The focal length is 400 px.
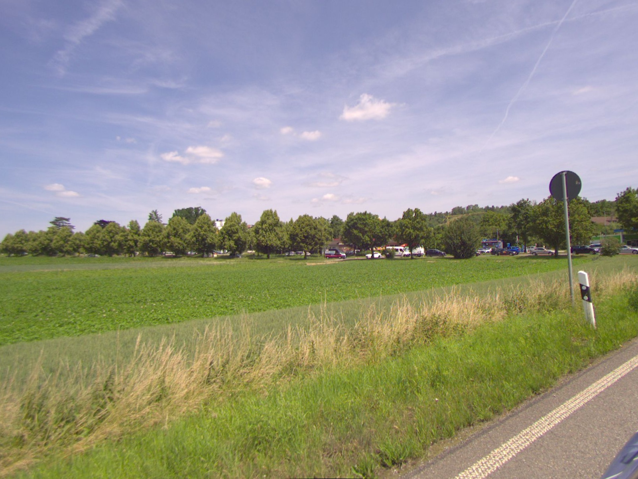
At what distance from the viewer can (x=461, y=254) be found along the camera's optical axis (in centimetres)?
6833

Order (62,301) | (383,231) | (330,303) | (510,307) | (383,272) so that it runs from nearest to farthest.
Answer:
(510,307) → (330,303) → (62,301) → (383,272) → (383,231)

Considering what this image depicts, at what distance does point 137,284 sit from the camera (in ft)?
109

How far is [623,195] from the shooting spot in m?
75.9

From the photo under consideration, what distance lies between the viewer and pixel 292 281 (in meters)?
35.0

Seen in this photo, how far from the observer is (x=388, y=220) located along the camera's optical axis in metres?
75.8

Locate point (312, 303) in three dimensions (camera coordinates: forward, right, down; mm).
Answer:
(19852, -293, 3085)

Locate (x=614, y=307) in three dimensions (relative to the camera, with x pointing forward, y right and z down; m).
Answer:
(7.26, 5.54, 1.23)

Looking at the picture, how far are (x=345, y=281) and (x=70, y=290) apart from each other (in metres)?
20.5

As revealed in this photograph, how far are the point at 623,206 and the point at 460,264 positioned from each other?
49528 millimetres

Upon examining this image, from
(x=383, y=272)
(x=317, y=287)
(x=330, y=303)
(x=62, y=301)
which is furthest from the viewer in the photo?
(x=383, y=272)

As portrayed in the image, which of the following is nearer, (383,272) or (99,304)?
(99,304)

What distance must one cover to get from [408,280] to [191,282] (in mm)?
17941

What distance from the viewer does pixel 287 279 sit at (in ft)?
117

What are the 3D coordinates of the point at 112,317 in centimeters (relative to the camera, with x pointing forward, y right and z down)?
(1648, -840, 307)

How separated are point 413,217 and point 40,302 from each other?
60179 mm

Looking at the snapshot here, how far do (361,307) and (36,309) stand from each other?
1558 centimetres

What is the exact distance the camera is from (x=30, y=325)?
1473 cm

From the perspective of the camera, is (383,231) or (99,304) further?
(383,231)

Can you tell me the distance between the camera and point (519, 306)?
881 cm

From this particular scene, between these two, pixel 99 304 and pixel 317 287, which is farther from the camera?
pixel 317 287

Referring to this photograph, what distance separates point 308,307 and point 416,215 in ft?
191

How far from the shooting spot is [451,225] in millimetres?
69616
